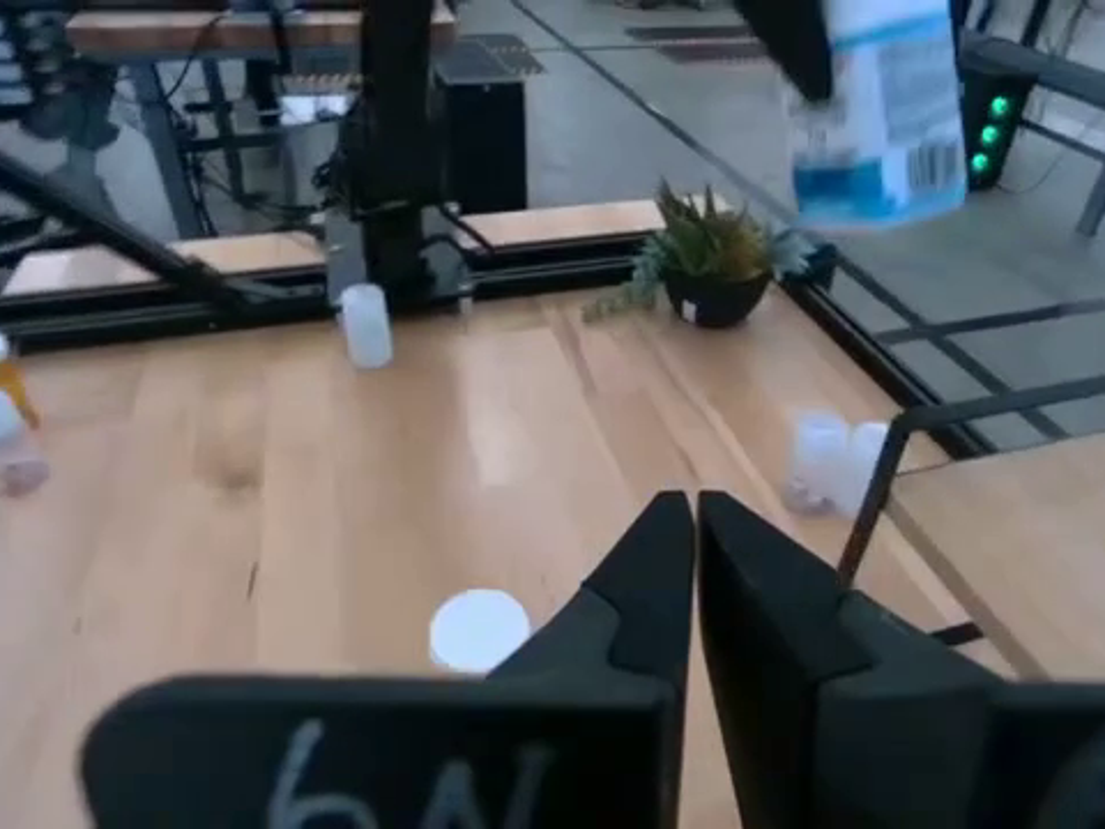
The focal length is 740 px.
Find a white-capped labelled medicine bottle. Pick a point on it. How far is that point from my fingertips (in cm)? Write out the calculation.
Where the fingertips would meet: pixel (684, 535), depth ≈ 10.9 cm
White-capped labelled medicine bottle: pixel (873, 139), depth ≈ 21.0 cm
Ahead = object depth - fingertip depth = 21.0 - 10.9 = 10.1 cm
Right of the fingertips ≈ 6.4 cm
Down from the fingertips ≈ -9.5 cm
Total distance = √(ahead² + right² + down²) = √(10.1² + 6.4² + (-9.5)²) = 15.3 cm
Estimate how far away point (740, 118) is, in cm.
419.3
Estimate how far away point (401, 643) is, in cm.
40.6
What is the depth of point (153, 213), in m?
2.346
